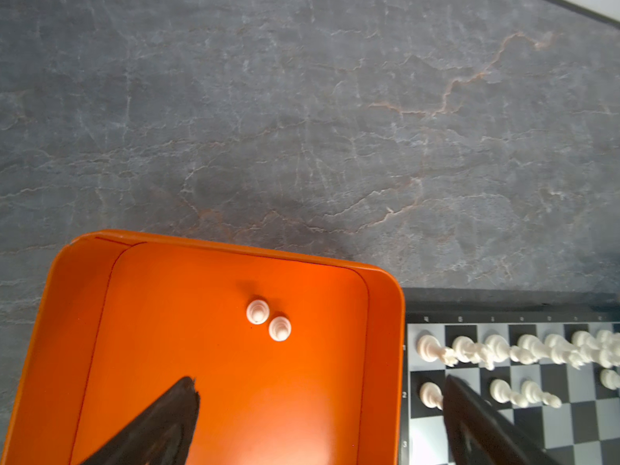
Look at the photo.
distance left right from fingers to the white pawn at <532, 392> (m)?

To line the gripper up with the white pawn at <532, 392>, it needs to move 0.173 m to the right.

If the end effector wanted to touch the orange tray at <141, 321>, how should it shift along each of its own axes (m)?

Using the gripper's own axes, the move from the fingertips to the orange tray at <141, 321> is 0.117 m to the left, 0.036 m down and 0.072 m forward.

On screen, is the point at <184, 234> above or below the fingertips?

In the 2D image, the point at <184, 234> is above the fingertips.

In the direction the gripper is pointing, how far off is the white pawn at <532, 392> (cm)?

The fingertips would draw level with the white pawn at <532, 392> after a forward move of 7.6 cm.

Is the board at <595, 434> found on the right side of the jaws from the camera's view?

Yes.

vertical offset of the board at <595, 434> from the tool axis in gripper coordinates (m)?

The up/down move of the end effector in its own frame that lines it up with the board at <595, 434> is 0.163 m down.

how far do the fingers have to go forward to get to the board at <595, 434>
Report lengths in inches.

Ignoring sideways offset, the board at <595, 434> is ahead of the fingertips along the gripper's pointing direction by 2.8 in.

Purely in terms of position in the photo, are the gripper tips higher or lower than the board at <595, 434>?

In the photo, the gripper tips appear higher than the board at <595, 434>.

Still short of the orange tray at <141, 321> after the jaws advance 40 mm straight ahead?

Yes.

